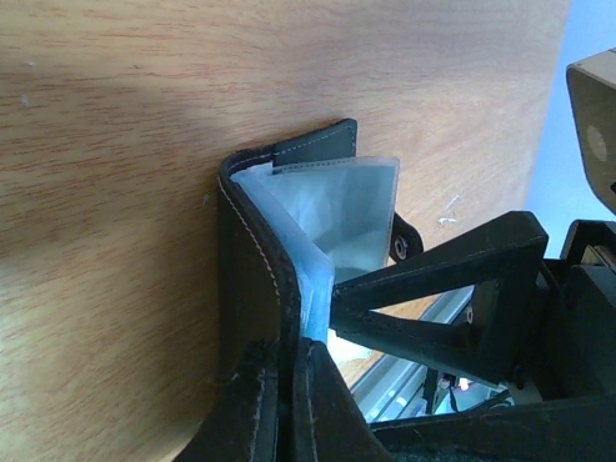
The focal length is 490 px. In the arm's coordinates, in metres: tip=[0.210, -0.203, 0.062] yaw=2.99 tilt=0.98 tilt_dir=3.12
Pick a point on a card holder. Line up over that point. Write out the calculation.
Card holder: pixel (256, 242)
Spot straight below the gripper: (108, 284)
Offset right in the image ≈ 0.015 m
Offset up in the image ≈ 0.016 m
Image right, in the arm's axes = (cos(yaw), sin(yaw)) = (cos(2.99), sin(2.99)) = (-0.989, 0.151)
Image up, in the arm's axes = (-sin(yaw), cos(yaw)) = (-0.151, -0.989)
Move = offset right × image right + offset up × image up = 0.015 × (-0.989, 0.151) + 0.016 × (-0.151, -0.989) = (-0.017, -0.014) m
Goal = tip + move = (0.210, -0.203) + (-0.017, -0.014) = (0.193, -0.217) m
Distance to move = √((-0.017)² + (-0.014)²) = 0.022 m
Already lined up (within 0.02 m)? 0.022 ≥ 0.02, so no
